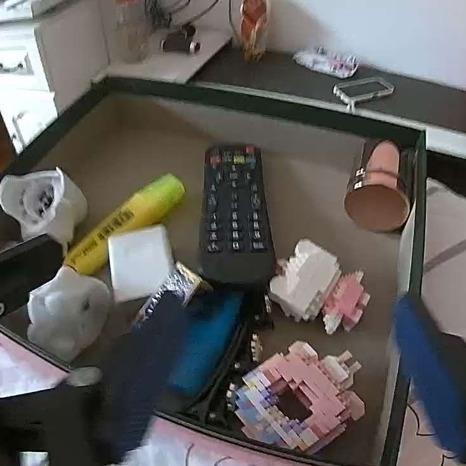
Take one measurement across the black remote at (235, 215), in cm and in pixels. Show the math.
Actual size ≈ 4.3 cm
Opposite edges: (202, 214), (268, 217)
Apparent size = √((268 − 202)² + (217 − 214)²) = 66 px
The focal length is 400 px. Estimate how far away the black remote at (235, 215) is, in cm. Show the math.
Depth = focal length × actual size ÷ apparent size = 400 × 4.3 ÷ 66 = 26.1 cm
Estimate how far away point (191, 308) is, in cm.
19.5
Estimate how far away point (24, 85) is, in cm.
86.9
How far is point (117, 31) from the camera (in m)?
1.015
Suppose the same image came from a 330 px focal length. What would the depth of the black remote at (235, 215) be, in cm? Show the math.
Depth = focal length × actual size ÷ apparent size = 330 × 4.3 ÷ 66 = 21.5 cm
